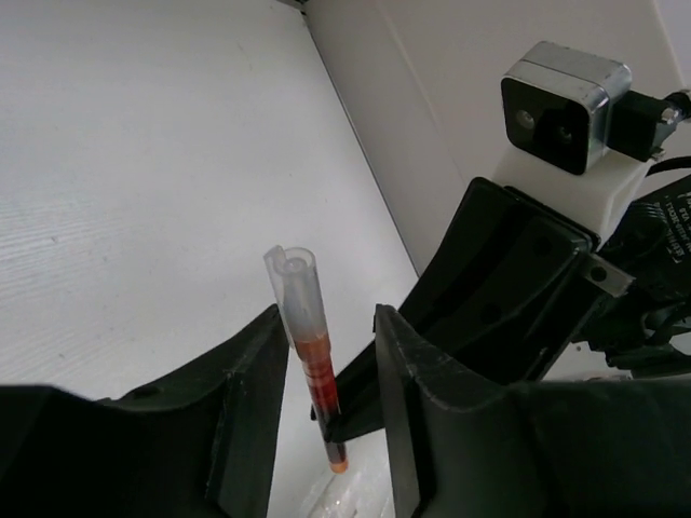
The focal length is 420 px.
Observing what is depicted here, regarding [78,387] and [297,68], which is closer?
[78,387]

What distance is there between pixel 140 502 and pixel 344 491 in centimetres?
52.9

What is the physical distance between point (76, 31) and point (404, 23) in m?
0.636

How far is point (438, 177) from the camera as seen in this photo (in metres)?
0.915

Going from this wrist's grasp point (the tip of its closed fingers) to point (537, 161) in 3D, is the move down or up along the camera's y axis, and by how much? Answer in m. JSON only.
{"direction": "up", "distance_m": 0.061}

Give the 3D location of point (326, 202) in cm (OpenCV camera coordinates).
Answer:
(-3.7, -10.4, 70.2)

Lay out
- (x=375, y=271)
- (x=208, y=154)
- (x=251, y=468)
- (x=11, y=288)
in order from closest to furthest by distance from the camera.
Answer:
(x=251, y=468) < (x=11, y=288) < (x=208, y=154) < (x=375, y=271)

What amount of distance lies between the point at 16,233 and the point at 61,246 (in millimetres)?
30

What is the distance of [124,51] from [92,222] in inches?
8.46

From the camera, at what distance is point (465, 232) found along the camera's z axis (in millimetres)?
181

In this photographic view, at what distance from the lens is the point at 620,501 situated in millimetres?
29

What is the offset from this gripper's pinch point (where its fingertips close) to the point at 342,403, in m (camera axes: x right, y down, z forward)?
(0.003, 0.039, 0.019)

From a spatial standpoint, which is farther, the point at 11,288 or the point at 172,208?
the point at 172,208

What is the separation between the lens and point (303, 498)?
1.528ft

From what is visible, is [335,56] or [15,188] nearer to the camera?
[15,188]

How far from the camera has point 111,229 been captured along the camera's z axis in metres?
0.381

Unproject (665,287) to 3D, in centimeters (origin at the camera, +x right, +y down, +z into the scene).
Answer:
(15.5, 1.1, 20.5)

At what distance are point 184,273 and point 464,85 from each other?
2.219ft

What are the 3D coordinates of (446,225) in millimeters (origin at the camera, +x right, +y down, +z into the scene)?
(217, -89, 941)

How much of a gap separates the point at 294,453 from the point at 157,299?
0.755 ft

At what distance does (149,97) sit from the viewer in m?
0.464

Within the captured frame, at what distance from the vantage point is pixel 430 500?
6.8 centimetres

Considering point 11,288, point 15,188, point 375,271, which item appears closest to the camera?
point 11,288

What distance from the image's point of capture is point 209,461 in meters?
0.065

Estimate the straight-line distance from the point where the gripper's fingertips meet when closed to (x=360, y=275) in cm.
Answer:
56.6

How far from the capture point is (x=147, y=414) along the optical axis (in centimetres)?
4.5

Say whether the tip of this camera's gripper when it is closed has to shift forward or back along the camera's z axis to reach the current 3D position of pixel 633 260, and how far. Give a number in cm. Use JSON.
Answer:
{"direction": "forward", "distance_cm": 5.5}
